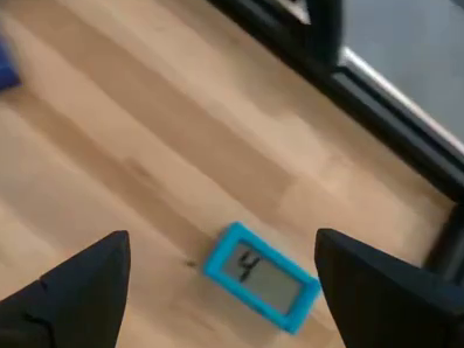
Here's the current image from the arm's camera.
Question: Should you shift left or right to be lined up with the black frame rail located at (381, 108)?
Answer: right

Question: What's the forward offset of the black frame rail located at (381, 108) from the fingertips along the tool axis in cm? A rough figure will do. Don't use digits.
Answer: fifteen centimetres

